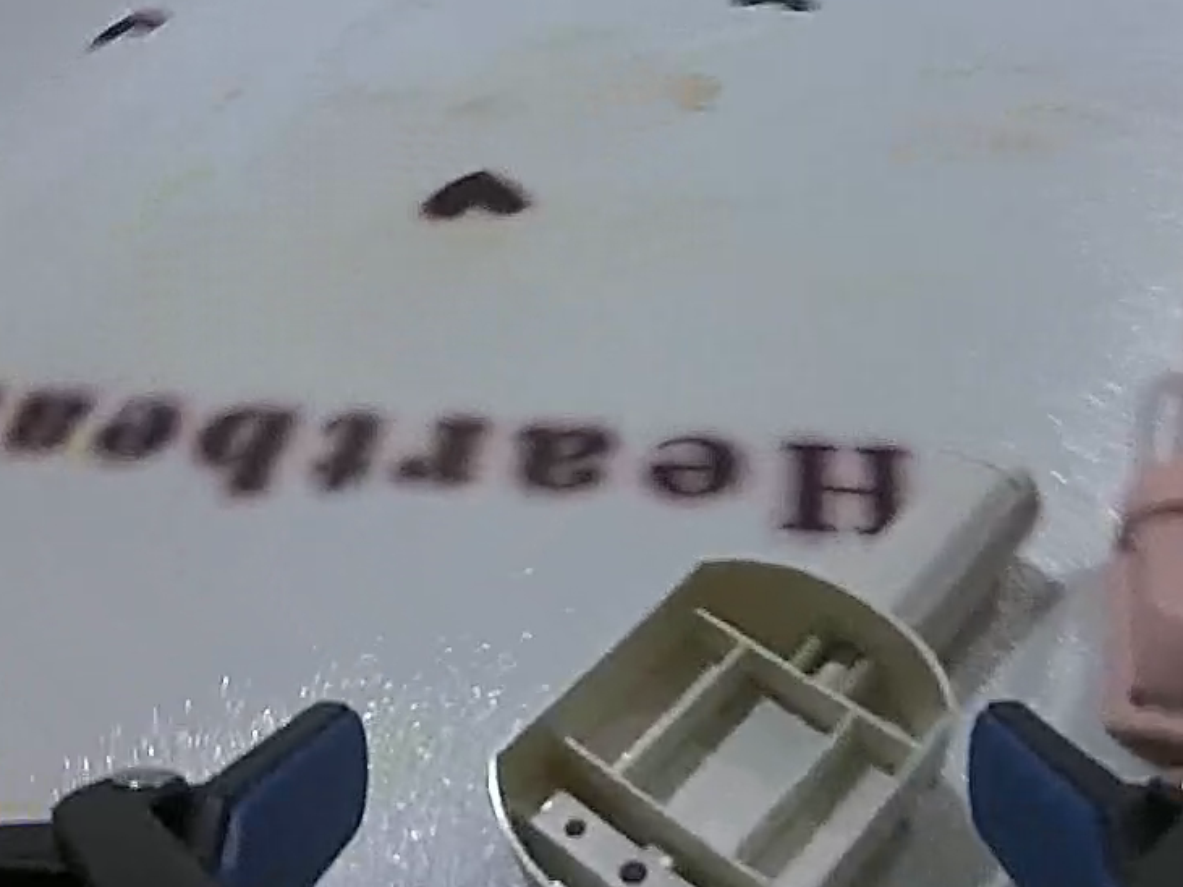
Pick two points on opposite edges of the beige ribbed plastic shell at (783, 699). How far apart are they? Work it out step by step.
Actual size ≈ 4.2 cm
Opposite edges: (675, 591), (900, 817)
Size in the image = √((900 - 675)² + (817 - 591)²) = 319 px
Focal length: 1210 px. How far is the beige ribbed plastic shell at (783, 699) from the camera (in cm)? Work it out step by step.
Distance from the camera = focal length · actual size / size in the image = 1210 · 4.2 / 319 = 15.9 cm
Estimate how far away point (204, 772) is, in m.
0.18
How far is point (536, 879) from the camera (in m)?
0.14
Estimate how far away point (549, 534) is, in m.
0.22
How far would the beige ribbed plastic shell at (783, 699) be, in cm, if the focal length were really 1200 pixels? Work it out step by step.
Distance from the camera = focal length · actual size / size in the image = 1200 · 4.2 / 319 = 15.8 cm
